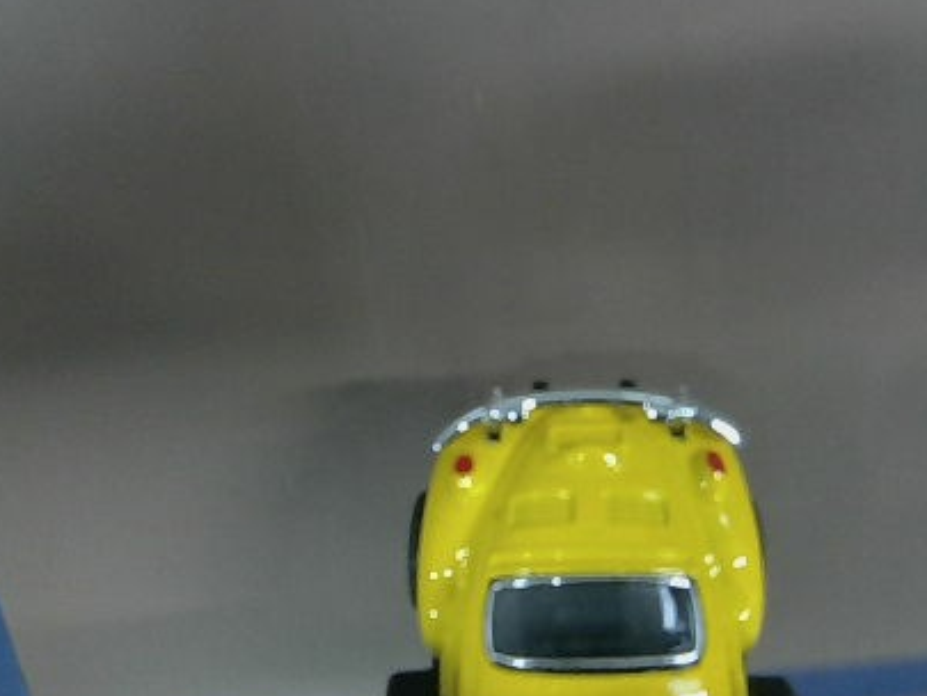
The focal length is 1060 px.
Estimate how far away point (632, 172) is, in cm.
16.4
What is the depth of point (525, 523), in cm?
12.6
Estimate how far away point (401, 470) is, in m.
0.182
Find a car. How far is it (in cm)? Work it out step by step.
Pixel: (591, 573)
Edge pixels: (426, 645), (754, 645)
Size in pixels = 754 − 426 = 328 px
Actual size ≈ 4.0 cm
Depth = focal length × actual size / size in pixels = 1060 × 4.0 / 328 = 12.9 cm
